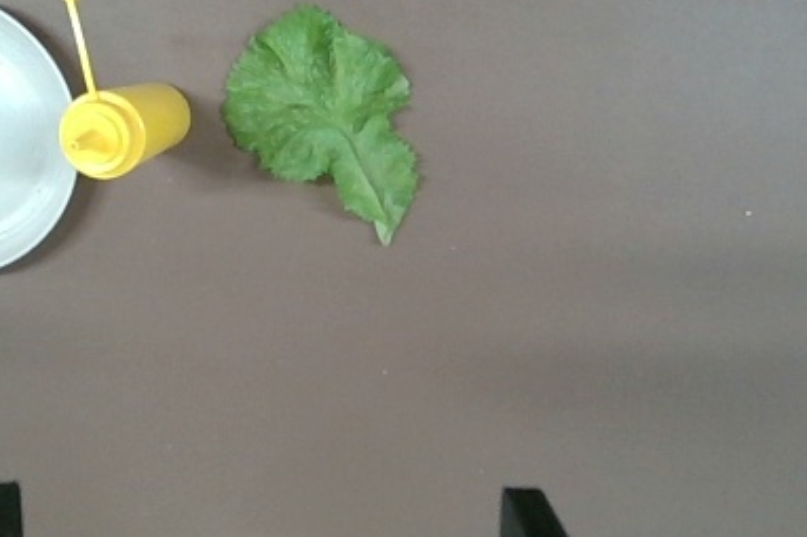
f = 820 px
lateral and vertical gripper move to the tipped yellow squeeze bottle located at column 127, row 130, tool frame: left 9 cm, then up 7 cm
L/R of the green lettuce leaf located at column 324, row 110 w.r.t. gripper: right
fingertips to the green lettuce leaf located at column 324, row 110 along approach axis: 41 cm
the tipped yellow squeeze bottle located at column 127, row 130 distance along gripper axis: 28 cm
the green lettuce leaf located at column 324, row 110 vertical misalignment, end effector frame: up 8 cm
